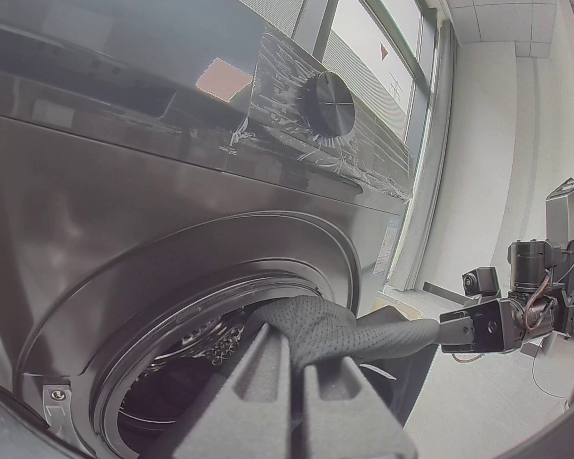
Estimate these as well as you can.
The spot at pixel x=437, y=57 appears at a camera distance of 1.66 m.
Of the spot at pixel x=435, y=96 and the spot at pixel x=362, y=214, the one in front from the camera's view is the spot at pixel x=362, y=214.
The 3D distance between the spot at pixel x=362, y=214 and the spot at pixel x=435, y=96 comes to 2.27 m.
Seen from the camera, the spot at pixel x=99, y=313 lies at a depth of 0.13 m.
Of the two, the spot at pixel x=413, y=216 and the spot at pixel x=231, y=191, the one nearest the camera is the spot at pixel x=231, y=191.
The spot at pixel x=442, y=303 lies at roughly 1.88 m from the camera.
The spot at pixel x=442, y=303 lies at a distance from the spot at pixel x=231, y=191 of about 2.34 m.
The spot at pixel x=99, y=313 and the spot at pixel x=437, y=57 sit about 2.80 m from each other.
